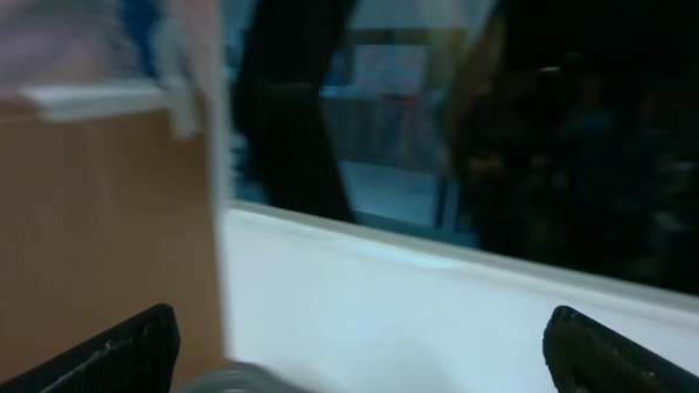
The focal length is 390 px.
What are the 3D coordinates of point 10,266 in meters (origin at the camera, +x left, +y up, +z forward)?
(0.425, -0.088, 0.490)

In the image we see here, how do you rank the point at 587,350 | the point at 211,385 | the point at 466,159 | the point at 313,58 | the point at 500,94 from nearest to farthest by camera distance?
the point at 587,350 < the point at 211,385 < the point at 500,94 < the point at 466,159 < the point at 313,58

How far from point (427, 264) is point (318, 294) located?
0.239m

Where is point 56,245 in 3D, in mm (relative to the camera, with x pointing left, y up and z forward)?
(402, -67, 534)

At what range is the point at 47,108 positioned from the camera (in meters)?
0.497

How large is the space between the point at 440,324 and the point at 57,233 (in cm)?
58.9

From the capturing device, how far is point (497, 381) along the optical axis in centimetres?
61.3

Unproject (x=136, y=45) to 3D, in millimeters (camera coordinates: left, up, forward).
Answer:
(326, 232, 590)

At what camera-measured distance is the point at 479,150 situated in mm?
581

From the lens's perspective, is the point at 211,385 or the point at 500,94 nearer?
the point at 211,385

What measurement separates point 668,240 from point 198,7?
0.818 metres

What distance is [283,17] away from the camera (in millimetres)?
668

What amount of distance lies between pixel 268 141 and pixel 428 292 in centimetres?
41.1

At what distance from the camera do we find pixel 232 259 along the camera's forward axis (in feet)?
2.798

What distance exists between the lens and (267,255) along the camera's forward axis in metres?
0.807

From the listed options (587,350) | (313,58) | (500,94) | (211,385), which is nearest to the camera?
(587,350)

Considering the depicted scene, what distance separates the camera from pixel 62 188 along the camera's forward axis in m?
0.529

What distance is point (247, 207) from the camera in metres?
0.812

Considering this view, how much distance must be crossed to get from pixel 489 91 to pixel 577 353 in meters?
0.528

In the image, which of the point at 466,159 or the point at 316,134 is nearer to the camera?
the point at 466,159

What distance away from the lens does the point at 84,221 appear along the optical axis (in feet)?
1.844

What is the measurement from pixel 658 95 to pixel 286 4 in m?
0.571

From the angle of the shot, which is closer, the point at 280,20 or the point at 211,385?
the point at 211,385
